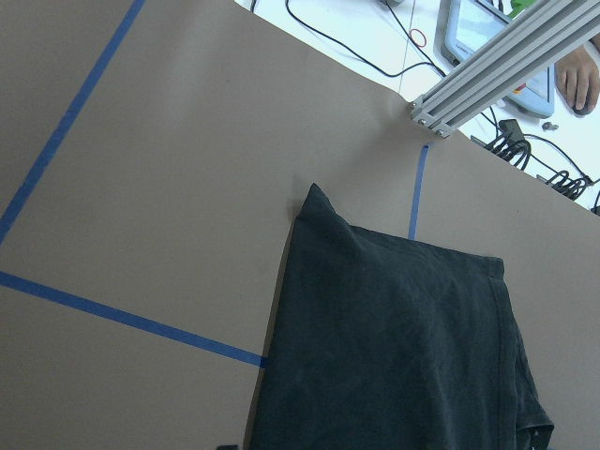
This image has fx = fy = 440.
closer to camera (point (x=557, y=401) vs point (x=124, y=342))	point (x=124, y=342)
nearer to lens (point (x=557, y=127) / point (x=309, y=39))	point (x=309, y=39)
point (x=490, y=329) distance from viewpoint (centimetres)	54.8
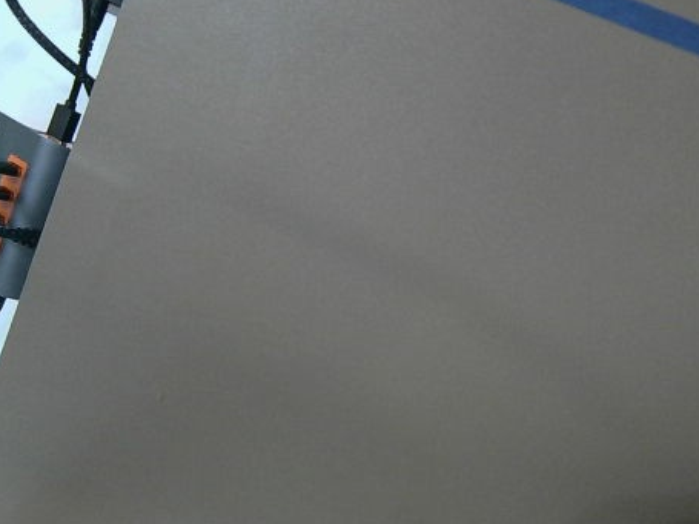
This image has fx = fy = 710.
nearer to lens (point (x=28, y=494) / point (x=596, y=286))	point (x=596, y=286)
point (x=215, y=283) distance from viewpoint (centimetres)	29.8
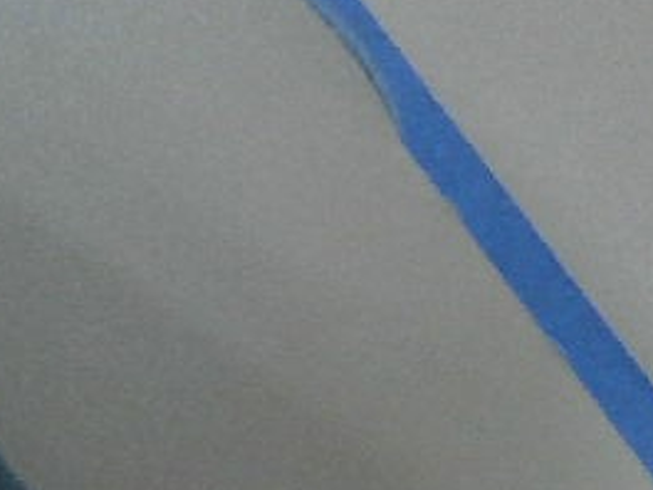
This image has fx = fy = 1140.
point (x=176, y=431) distance from viewpoint (centimetres)	20.6
